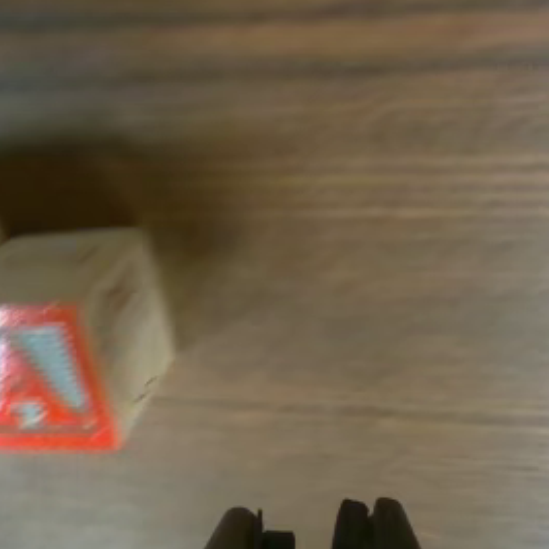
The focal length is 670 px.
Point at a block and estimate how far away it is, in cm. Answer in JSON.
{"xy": [79, 277], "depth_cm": 11.4}
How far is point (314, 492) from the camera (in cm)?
15.5
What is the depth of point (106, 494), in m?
0.17
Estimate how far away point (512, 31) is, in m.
0.10
